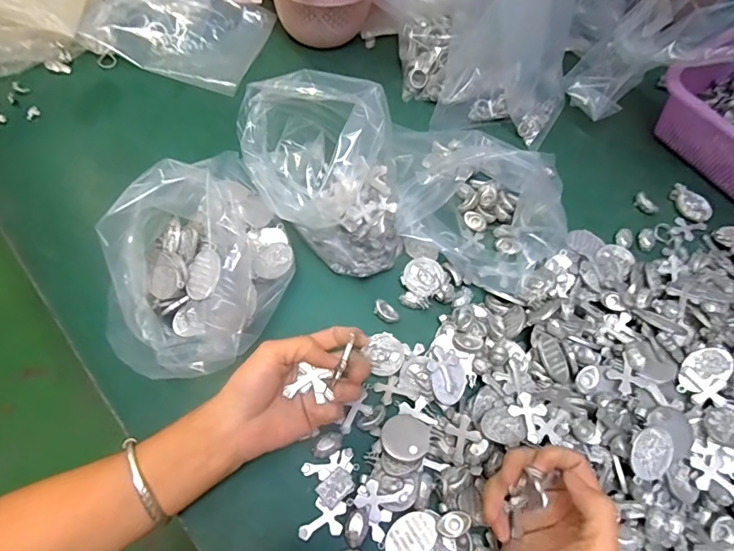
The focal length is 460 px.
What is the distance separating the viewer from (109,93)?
1.746ft

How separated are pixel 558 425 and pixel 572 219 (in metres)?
0.24

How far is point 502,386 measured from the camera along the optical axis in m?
0.40

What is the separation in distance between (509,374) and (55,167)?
501 millimetres

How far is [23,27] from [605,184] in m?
0.69

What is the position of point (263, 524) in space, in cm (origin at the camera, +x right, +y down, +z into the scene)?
(-7.9, 18.9, 34.9)

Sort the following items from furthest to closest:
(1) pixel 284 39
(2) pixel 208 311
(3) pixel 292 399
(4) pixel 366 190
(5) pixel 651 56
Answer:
(1) pixel 284 39 → (5) pixel 651 56 → (4) pixel 366 190 → (2) pixel 208 311 → (3) pixel 292 399

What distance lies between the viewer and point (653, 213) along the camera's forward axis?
1.726ft

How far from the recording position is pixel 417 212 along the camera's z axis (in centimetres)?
40.7

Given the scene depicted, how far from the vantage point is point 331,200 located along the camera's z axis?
0.42m

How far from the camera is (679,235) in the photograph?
20.29 inches

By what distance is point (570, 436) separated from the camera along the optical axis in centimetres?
38.3

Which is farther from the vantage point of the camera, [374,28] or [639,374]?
[374,28]

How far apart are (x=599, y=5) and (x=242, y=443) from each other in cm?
69.4

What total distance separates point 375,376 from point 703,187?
17.63 inches

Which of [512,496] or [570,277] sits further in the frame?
[570,277]

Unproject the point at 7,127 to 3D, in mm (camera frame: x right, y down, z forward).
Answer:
(-396, -162, 492)

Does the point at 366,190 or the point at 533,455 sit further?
the point at 366,190

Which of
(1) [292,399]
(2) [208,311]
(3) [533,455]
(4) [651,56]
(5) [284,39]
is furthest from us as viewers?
(5) [284,39]

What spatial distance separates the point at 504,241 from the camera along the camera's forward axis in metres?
0.48

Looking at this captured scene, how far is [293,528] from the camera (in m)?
0.35

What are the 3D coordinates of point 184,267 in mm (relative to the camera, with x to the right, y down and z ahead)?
(-151, -7, 377)

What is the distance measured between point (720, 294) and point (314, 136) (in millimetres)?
423
